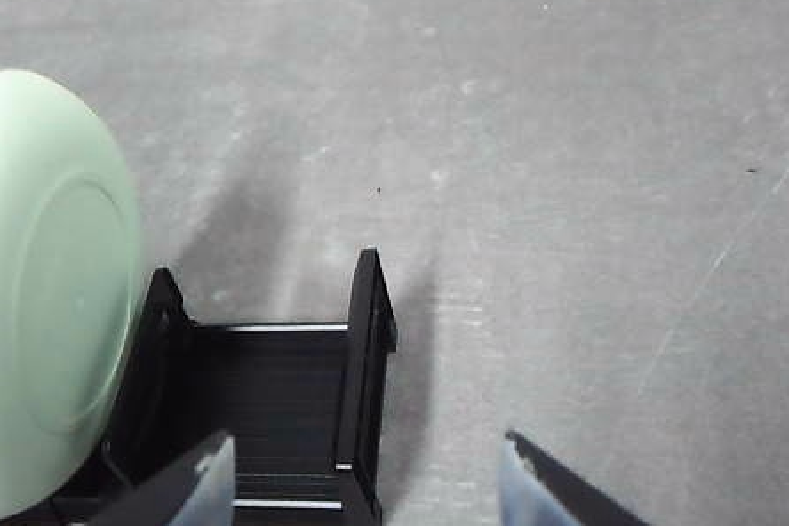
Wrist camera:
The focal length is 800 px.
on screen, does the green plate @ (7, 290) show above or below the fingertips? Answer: above
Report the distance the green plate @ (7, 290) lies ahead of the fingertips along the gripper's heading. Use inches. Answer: approximately 6.1 in
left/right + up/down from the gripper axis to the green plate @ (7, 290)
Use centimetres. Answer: left: 12.9 cm, down: 3.0 cm
